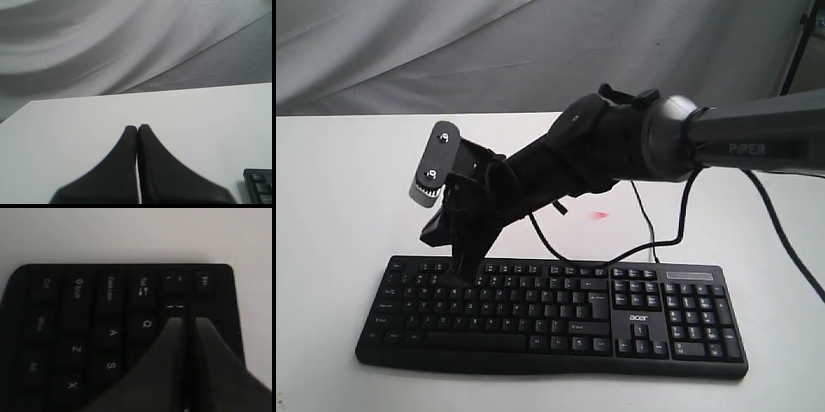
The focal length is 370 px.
Along where the gripper points, the separation between its tips and the keyboard at (79, 322) is 8.6 cm.
To bring the tool in line with the keyboard at (79, 322), nudge it left.
